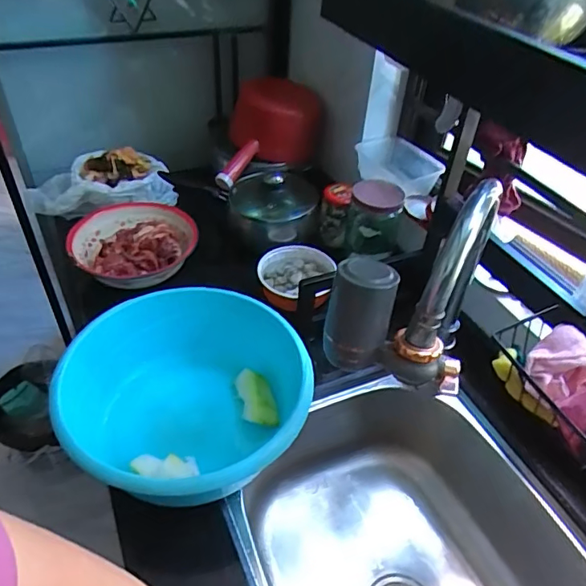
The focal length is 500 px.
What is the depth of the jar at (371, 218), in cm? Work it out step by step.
Opposite edges: (374, 179), (374, 256)
Physical span: about 14.0 cm
Span in the image = 256 - 179 = 77 px
Depth = focal length * physical span / span in the image = 500 * 14.0 / 77 = 90.9 cm
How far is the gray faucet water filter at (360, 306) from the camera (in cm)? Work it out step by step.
Opposite edges: (369, 256), (343, 370)
Physical span: about 12.0 cm
Span in the image = sqrt((369 - 343)^2 + (370 - 256)^2) = 117 px
Depth = focal length * physical span / span in the image = 500 * 12.0 / 117 = 51.3 cm
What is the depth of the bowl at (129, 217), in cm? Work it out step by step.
Opposite edges: (65, 242), (198, 242)
Physical span: about 25.0 cm
Span in the image = 198 - 65 = 133 px
Depth = focal length * physical span / span in the image = 500 * 25.0 / 133 = 94.0 cm
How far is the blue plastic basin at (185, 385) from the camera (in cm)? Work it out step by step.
Opposite edges: (48, 397), (312, 397)
Physical span: about 35.4 cm
Span in the image = 312 - 48 = 264 px
Depth = focal length * physical span / span in the image = 500 * 35.4 / 264 = 67.0 cm
